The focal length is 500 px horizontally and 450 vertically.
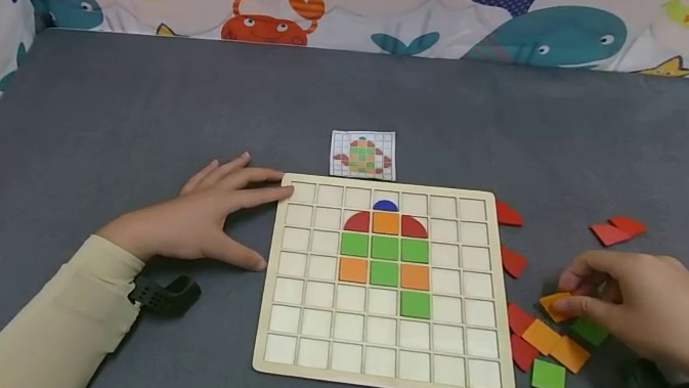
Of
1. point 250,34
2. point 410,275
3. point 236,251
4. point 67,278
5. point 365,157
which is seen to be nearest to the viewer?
point 67,278

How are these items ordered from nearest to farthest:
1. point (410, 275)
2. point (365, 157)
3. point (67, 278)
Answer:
point (67, 278)
point (410, 275)
point (365, 157)

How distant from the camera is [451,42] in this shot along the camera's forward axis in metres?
0.629

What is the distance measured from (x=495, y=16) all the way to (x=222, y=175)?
371mm

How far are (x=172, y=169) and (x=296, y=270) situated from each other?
190 mm

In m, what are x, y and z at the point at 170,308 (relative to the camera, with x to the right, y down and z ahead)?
(-0.156, 0.115, 0.434)

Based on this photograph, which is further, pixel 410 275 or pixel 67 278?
pixel 410 275

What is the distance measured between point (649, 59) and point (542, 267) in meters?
0.332

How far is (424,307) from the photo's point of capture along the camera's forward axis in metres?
0.474

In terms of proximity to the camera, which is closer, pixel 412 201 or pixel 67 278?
pixel 67 278

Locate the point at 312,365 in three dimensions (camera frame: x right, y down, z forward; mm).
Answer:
(-29, 166, 439)

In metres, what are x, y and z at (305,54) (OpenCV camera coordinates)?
(-0.051, -0.201, 0.634)

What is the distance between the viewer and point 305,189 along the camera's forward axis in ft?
1.721

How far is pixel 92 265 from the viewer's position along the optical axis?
378mm

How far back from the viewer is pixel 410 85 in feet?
2.010

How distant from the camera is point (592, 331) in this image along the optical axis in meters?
0.482

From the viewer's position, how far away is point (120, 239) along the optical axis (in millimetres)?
400

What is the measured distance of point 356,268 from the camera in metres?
0.488

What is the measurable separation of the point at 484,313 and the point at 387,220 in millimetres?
128

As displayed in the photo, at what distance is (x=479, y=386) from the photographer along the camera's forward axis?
0.445m

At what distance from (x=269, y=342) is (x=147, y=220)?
16.4cm

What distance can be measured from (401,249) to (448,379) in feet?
0.429

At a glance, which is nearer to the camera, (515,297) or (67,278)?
(67,278)
